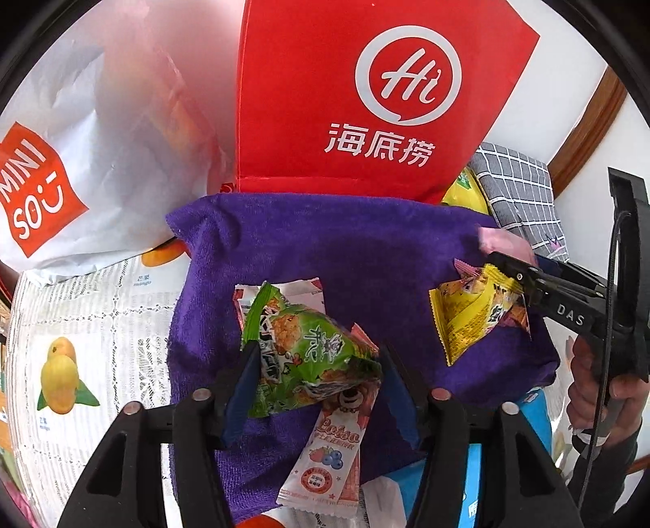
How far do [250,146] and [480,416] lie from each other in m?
0.197

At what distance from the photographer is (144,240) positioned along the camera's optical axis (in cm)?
16.1

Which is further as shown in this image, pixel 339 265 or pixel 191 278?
pixel 339 265

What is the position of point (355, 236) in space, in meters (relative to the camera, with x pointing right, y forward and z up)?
(0.032, 0.226, 0.042)

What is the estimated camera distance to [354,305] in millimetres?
194

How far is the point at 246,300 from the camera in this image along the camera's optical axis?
15.6cm

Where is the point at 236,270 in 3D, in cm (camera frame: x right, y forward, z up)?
(-5.8, 16.7, 0.8)

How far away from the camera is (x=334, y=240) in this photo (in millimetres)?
218

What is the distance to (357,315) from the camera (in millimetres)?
190

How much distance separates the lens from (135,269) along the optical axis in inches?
6.64

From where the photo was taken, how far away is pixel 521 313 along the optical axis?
0.172 m

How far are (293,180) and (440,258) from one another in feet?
0.551

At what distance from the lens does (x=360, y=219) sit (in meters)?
0.224

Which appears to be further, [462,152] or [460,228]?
[460,228]

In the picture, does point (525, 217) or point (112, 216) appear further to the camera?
point (525, 217)

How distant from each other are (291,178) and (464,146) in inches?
6.50

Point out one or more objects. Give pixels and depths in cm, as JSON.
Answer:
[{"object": "pink Lotso strip packet", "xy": [325, 459], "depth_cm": 10.1}, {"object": "green snack packet", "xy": [305, 353], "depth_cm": 10.2}, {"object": "purple towel", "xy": [345, 243], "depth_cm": 22.0}]

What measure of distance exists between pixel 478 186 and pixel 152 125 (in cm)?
36.3
